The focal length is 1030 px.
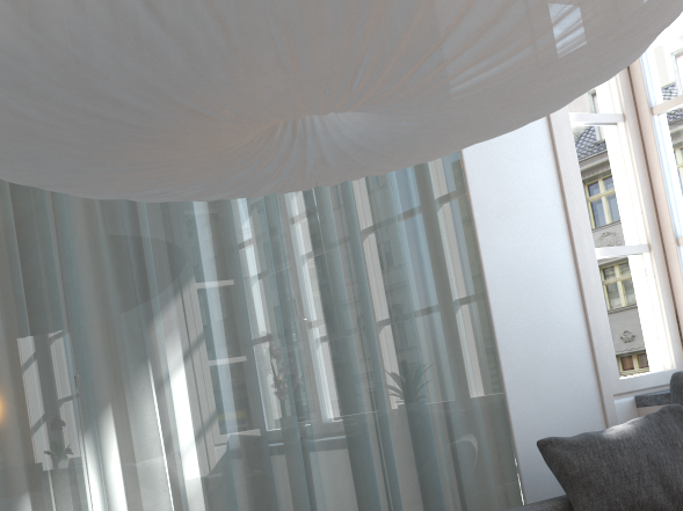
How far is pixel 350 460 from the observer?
318 cm

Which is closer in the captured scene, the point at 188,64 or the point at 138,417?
the point at 188,64

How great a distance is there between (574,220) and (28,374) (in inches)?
84.3

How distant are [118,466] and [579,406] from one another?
69.6 inches

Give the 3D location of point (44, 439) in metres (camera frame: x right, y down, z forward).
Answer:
(-0.79, 0.49, 2.68)

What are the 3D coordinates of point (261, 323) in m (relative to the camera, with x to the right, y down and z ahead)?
(-0.24, 0.21, 3.11)

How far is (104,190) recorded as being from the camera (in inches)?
79.6

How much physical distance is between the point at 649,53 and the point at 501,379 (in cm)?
3909

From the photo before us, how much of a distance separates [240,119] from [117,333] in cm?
135

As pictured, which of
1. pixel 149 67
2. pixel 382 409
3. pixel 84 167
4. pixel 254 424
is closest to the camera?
pixel 149 67

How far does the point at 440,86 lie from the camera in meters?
1.70

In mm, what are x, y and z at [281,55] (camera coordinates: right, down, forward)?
(-86, -283, 1475)

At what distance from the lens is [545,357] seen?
146 inches

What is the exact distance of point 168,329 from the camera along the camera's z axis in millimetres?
2940

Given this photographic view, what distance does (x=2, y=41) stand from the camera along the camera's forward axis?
4.65 ft

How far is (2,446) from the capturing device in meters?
2.62

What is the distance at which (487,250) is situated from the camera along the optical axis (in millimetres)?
3659

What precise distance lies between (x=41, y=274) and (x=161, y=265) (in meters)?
0.36

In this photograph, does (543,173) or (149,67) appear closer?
(149,67)

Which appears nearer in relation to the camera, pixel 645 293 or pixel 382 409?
pixel 382 409

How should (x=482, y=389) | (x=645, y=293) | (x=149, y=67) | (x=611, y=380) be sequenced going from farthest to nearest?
(x=645, y=293) → (x=611, y=380) → (x=482, y=389) → (x=149, y=67)

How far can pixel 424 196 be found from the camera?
11.7 feet

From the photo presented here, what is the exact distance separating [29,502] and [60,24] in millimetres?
1625
